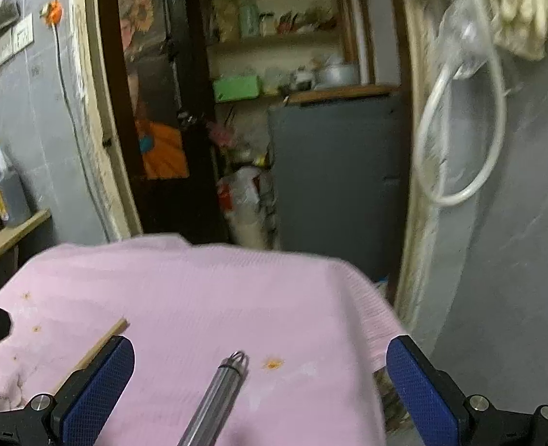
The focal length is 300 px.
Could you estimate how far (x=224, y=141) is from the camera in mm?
1649

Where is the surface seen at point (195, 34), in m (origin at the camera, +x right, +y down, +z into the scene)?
(-0.381, -0.983, 1.266)

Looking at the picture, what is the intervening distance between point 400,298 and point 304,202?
433 millimetres

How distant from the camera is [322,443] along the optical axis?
0.145 meters

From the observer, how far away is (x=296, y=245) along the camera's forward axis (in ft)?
3.455

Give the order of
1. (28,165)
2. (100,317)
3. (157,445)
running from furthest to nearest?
(28,165)
(100,317)
(157,445)

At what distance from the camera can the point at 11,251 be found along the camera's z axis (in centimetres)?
56.1

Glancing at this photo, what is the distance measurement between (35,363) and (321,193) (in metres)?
0.897

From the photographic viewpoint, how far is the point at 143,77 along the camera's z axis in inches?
49.91

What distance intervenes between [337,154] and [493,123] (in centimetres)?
53.9

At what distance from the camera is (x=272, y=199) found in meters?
1.622

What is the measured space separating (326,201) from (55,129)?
0.836m

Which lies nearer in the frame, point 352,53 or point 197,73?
point 197,73

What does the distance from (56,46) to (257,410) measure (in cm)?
79.7

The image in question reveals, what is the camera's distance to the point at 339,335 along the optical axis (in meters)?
0.230

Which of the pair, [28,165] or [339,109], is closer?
[28,165]

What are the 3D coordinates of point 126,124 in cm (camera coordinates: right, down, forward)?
(-36.7, -25.9, 65.9)

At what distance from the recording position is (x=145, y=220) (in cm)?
74.9

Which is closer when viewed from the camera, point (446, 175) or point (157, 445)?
point (157, 445)

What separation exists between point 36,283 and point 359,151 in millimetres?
909

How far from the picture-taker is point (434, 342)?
737 mm

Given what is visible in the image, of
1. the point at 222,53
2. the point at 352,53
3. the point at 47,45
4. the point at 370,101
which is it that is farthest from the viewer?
the point at 222,53

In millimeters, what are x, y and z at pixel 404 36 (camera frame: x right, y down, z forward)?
(283, -410, 504)
